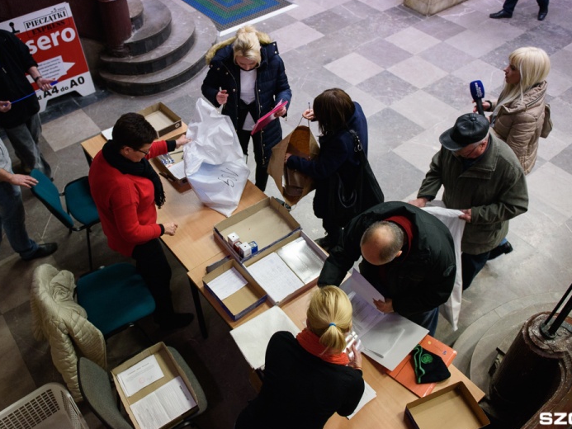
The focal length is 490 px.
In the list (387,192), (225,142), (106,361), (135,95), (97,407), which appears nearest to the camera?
(97,407)

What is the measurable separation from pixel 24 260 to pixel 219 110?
2190mm

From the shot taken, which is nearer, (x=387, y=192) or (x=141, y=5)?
(x=387, y=192)

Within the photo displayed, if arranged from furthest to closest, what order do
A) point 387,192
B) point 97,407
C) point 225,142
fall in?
point 387,192 → point 225,142 → point 97,407

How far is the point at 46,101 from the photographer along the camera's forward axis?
5692mm

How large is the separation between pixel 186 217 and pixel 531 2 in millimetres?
7066

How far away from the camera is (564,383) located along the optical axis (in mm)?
2408

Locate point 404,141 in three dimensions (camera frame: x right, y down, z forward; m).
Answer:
(1.28, -0.80, 5.40)

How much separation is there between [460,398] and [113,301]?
7.19 ft

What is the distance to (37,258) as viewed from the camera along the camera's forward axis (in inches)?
167

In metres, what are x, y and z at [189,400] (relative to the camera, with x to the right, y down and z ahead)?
(-0.56, 1.08, 2.81)

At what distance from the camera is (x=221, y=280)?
3.05 meters

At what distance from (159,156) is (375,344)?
2.18m

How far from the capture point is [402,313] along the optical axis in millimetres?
2733

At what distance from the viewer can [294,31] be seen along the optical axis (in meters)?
7.05

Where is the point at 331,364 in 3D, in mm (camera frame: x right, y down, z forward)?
(196, 652, 2144)

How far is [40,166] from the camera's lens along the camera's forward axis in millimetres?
4643

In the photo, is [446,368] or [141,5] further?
[141,5]

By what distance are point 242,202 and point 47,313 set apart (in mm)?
1507

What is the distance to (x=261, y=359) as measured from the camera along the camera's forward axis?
2.62 metres

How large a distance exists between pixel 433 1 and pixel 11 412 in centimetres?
729

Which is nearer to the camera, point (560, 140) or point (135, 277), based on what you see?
point (135, 277)

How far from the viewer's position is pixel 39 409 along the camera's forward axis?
2913mm
